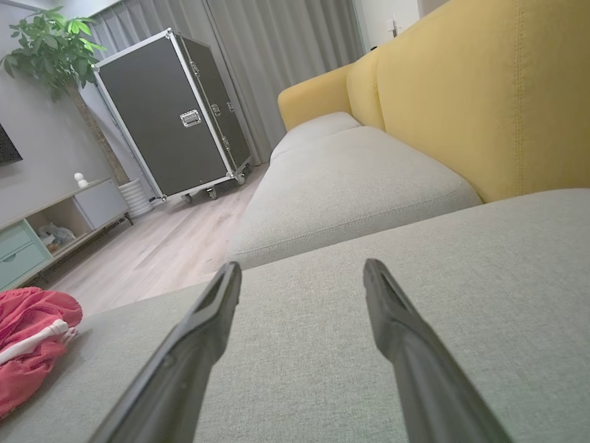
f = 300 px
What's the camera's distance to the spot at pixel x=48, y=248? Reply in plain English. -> From where the picture was taken, the spot at pixel x=48, y=248 is about 220.7 cm away.
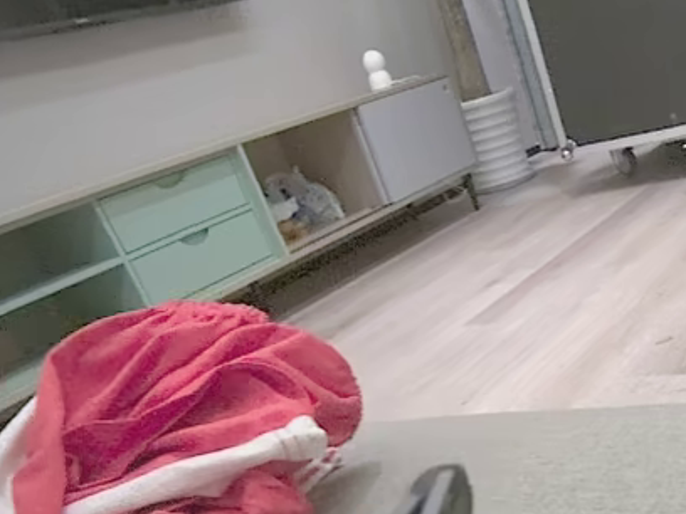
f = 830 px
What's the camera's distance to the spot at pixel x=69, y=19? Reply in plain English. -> From where the picture was taken, the spot at pixel x=69, y=19 is about 255.4 cm away.
